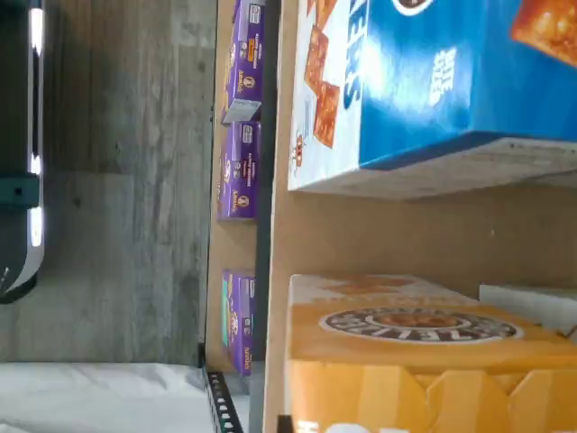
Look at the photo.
1. Is the tan board @ (378, 234) less than 190 mm from the camera?
A. No
B. Yes
A
2. From this vantage point, how far off is point (507, 262)?
A. 360 mm
B. 172 mm
A
3. Tell me the distance from the viewpoint to point (563, 140).
A. 69 mm
B. 125 mm
B
4. How much is the distance from point (125, 54) to the tan board @ (378, 234)?
A. 1237 mm
B. 824 mm
B
